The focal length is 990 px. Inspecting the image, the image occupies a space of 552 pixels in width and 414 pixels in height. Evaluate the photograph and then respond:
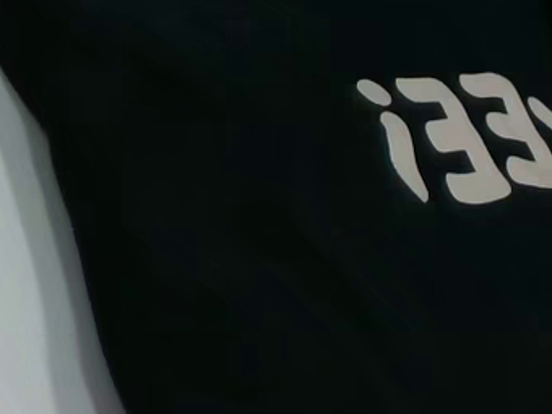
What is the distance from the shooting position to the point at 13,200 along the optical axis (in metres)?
0.238

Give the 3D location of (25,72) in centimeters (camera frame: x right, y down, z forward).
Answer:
(-6.7, -3.6, 26.0)

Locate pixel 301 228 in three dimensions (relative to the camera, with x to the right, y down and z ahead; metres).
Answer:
(0.007, 0.006, 0.285)

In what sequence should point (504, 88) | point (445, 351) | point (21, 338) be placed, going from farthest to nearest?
point (504, 88) > point (445, 351) > point (21, 338)

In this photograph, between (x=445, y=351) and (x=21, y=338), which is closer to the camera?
(x=21, y=338)

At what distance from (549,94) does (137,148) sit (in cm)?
22.9

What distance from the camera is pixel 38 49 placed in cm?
26.3

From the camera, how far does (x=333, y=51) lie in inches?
13.73

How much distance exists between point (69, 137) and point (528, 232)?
0.180 m

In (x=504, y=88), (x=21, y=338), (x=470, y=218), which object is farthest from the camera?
(x=504, y=88)

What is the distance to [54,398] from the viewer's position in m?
0.216

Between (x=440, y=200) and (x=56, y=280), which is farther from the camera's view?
(x=440, y=200)

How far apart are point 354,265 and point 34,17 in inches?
4.52

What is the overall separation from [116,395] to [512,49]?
27.0 centimetres

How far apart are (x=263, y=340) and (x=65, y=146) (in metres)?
0.071

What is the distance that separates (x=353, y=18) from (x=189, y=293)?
0.162 meters

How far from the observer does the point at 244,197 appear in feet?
0.908

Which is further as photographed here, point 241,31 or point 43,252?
point 241,31

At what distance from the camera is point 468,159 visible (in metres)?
0.363

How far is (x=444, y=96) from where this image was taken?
0.377m

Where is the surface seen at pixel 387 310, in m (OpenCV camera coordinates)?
(0.032, 0.030, 0.288)

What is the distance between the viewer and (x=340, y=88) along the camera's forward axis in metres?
0.338

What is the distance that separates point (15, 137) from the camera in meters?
0.249
